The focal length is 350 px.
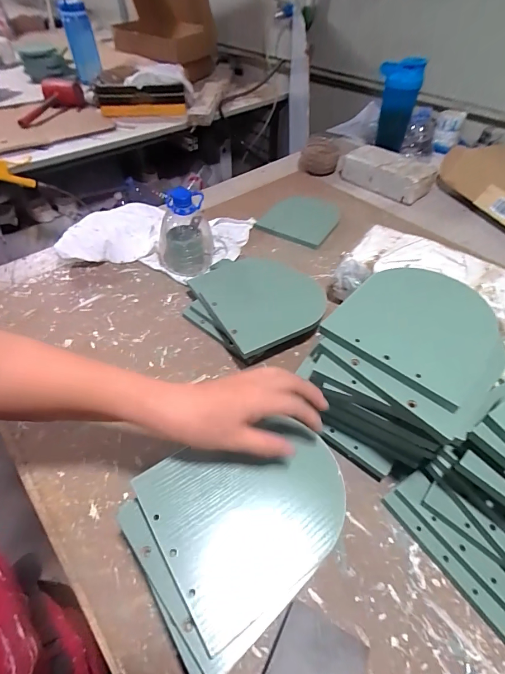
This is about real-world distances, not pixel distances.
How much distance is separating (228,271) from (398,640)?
1.662 feet

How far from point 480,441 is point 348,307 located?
0.233 meters

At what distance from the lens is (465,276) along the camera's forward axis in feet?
1.635

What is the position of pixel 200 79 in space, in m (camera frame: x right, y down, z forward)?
(-0.232, -1.145, 1.564)

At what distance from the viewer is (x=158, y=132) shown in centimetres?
135.3

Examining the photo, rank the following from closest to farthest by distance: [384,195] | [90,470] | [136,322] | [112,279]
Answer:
[90,470] < [136,322] < [112,279] < [384,195]

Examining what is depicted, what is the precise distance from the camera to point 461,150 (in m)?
0.826

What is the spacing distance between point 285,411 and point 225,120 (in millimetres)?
1589

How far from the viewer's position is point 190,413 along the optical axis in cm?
28.3

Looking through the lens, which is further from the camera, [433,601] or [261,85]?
[261,85]

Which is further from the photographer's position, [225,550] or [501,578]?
[501,578]

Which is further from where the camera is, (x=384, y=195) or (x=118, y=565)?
(x=384, y=195)

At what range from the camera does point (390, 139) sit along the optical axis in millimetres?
930

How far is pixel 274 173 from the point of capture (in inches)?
37.45

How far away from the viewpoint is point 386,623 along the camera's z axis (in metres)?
0.323

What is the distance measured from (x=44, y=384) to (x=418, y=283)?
423mm

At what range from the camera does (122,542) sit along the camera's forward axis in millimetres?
361

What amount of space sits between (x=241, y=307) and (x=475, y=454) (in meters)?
0.329

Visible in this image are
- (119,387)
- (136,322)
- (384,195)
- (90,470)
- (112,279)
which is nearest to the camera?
(119,387)

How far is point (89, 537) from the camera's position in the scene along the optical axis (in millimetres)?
363

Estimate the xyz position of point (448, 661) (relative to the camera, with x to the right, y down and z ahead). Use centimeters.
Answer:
(17.1, 28.3, 30.7)

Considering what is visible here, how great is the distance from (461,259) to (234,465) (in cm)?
44.1

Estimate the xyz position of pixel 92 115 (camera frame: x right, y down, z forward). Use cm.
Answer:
(-62.8, -86.9, 137.8)
